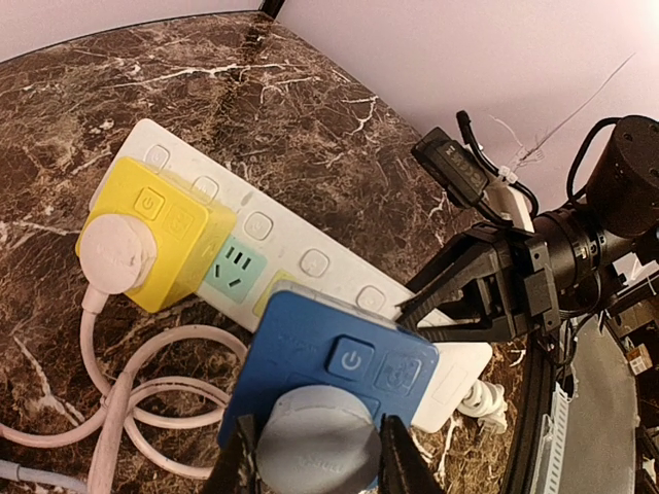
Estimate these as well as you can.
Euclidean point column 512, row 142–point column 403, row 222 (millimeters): 363
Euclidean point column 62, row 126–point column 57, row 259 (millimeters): 140
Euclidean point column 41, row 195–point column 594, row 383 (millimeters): 823
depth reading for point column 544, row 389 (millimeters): 391
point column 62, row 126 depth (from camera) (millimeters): 250
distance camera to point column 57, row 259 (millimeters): 199
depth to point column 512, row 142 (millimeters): 589
